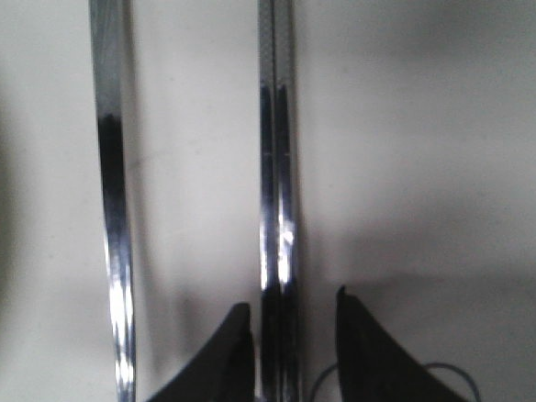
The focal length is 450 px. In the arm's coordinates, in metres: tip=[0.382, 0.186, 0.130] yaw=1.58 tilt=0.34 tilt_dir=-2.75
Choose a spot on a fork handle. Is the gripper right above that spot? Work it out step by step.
Fork handle: at (111, 184)
Going straight down, the gripper lands at: (303, 321)
Error right in the image ≈ -0.053 m
Error up in the image ≈ 0.039 m
Image right, in the arm's axes = (cos(yaw), sin(yaw)) = (cos(1.58), sin(1.58)) = (-0.009, 1.000)
Image up, in the arm's axes = (-sin(yaw), cos(yaw)) = (-1.000, -0.009)
Move = error right · image right + error up · image up = -0.053 · (-0.009, 1.000) + 0.039 · (-1.000, -0.009) = (-0.039, -0.053) m
New position = tip + move = (0.382, 0.186) + (-0.039, -0.053) = (0.343, 0.133) m
Length of the move = √((-0.039)² + (-0.053)²) = 0.066 m
Lined up (within 0.02 m)? 0.066 ≥ 0.02, so no
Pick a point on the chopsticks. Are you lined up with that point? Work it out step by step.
Chopsticks: at (278, 184)
Going straight down, the gripper lands at: (303, 321)
Error right in the image ≈ -0.006 m
Error up in the image ≈ 0.039 m
Image right, in the arm's axes = (cos(yaw), sin(yaw)) = (cos(1.58), sin(1.58)) = (-0.009, 1.000)
Image up, in the arm's axes = (-sin(yaw), cos(yaw)) = (-1.000, -0.009)
Move = error right · image right + error up · image up = -0.006 · (-0.009, 1.000) + 0.039 · (-1.000, -0.009) = (-0.039, -0.006) m
New position = tip + move = (0.382, 0.186) + (-0.039, -0.006) = (0.343, 0.180) m
Length of the move = √((-0.039)² + (-0.006)²) = 0.039 m
Lined up (within 0.02 m)? 0.039 ≥ 0.02, so no
